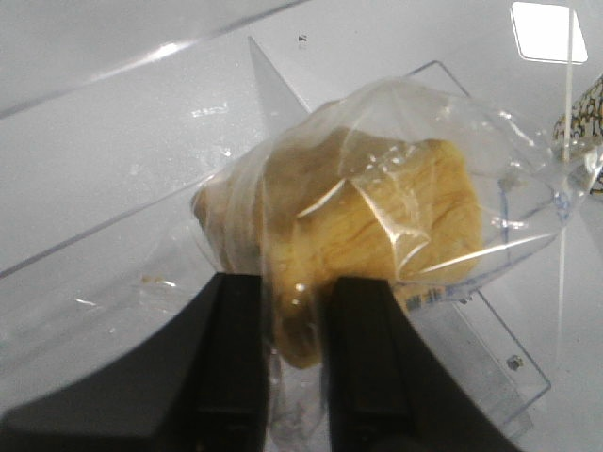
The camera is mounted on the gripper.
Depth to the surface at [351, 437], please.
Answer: 7.7 cm
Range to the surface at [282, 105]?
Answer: 34.2 cm
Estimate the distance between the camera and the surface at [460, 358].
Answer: 28.1 cm
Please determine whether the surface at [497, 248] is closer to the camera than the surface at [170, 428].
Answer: no
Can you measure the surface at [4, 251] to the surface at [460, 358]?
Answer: 27.8 cm
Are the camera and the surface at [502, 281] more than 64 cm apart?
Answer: no
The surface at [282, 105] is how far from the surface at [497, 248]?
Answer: 23.3 cm
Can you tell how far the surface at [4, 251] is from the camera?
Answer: 27.4 cm
